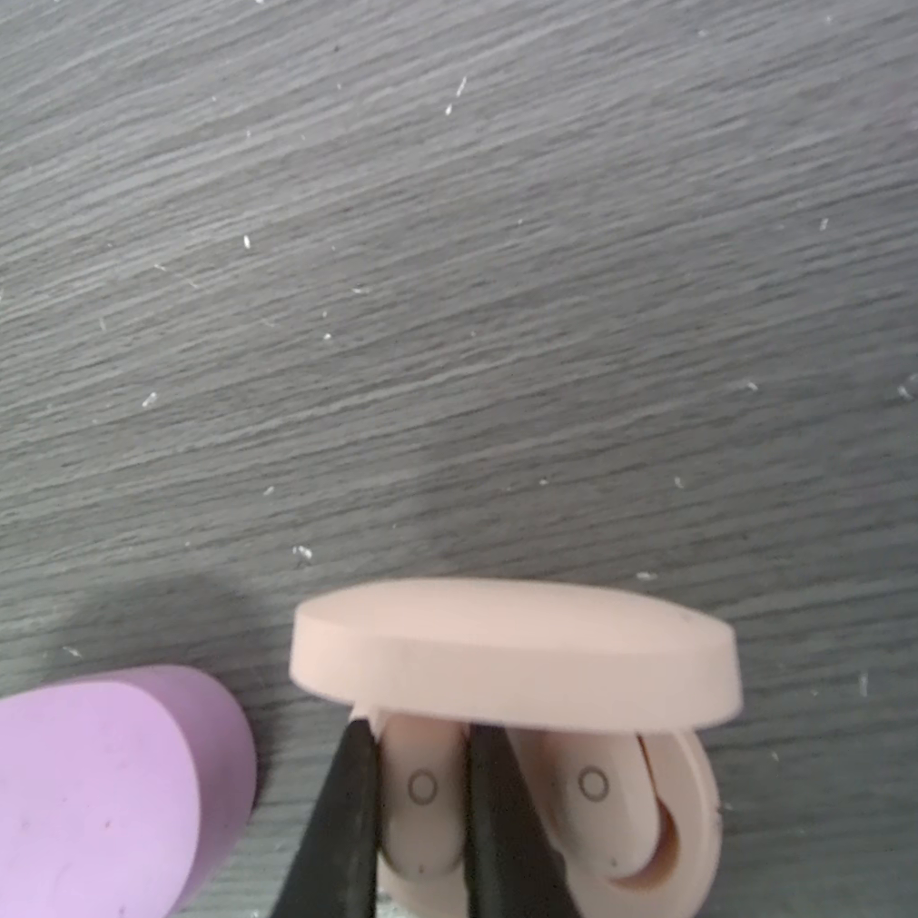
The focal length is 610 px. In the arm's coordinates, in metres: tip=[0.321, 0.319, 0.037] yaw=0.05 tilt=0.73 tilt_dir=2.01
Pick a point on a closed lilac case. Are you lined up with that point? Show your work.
Closed lilac case: pixel (91, 801)
Spot straight below the gripper: (417, 747)
Offset right in the picture ≈ -0.059 m
Offset up in the picture ≈ -0.011 m
Picture right, in the arm's axes = (cos(yaw), sin(yaw)) = (cos(0.05), sin(0.05)) = (0.999, 0.050)
Picture up, in the arm's axes = (-sin(yaw), cos(yaw)) = (-0.050, 0.999)
Move = offset right × picture right + offset up × picture up = -0.059 × (0.999, 0.050) + (-0.011) × (-0.050, 0.999) = (-0.058, -0.014) m
New position = tip + move = (0.321, 0.319) + (-0.058, -0.014) = (0.263, 0.305) m
Length of the move = √((-0.058)² + (-0.014)²) = 0.060 m
Lined up (within 0.02 m)? 0.060 ≥ 0.02, so no
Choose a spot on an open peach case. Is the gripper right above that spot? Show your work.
Open peach case: pixel (690, 813)
Spot straight below the gripper: (417, 747)
Offset right in the picture ≈ 0.039 m
Offset up in the picture ≈ -0.007 m
Picture right, in the arm's axes = (cos(yaw), sin(yaw)) = (cos(0.05), sin(0.05)) = (0.999, 0.050)
Picture up, in the arm's axes = (-sin(yaw), cos(yaw)) = (-0.050, 0.999)
Move = offset right × picture right + offset up × picture up = 0.039 × (0.999, 0.050) + (-0.007) × (-0.050, 0.999) = (0.039, -0.005) m
New position = tip + move = (0.321, 0.319) + (0.039, -0.005) = (0.360, 0.314) m
Length of the move = √(0.039² + (-0.005)²) = 0.039 m
Lined up (within 0.02 m)? 0.039 ≥ 0.02, so no
